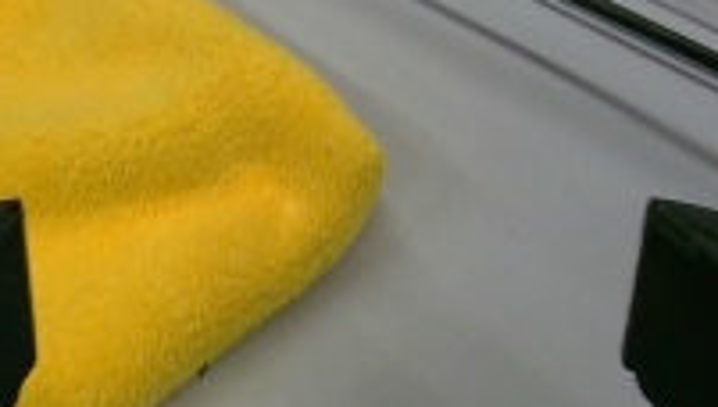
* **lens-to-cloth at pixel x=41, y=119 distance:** 0.174 m
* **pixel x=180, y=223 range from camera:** 0.165 m
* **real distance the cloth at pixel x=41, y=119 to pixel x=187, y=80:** 0.037 m
